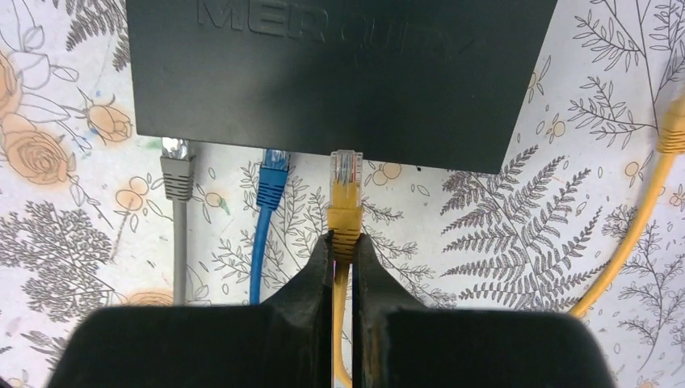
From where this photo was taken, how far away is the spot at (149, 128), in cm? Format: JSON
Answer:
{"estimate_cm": 14.2}
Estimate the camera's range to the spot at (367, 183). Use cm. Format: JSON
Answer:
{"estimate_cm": 18.6}
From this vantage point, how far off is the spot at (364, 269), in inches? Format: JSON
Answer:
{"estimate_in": 4.0}
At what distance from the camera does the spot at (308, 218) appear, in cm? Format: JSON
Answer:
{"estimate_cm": 19.1}
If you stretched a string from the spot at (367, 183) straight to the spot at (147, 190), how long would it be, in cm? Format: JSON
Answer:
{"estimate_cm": 11.2}
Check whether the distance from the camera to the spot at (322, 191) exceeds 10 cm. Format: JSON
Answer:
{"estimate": true}
